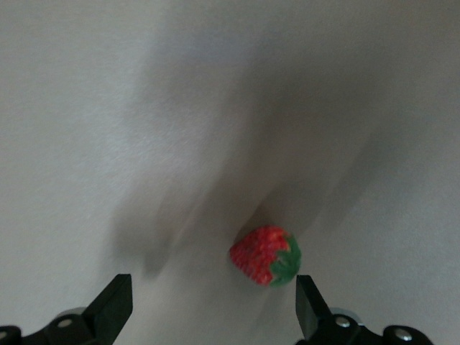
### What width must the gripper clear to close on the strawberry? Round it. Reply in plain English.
The width of the strawberry is 3 centimetres.

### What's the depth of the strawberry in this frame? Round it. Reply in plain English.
Along the camera's viewing axis, the strawberry is 15 centimetres out.

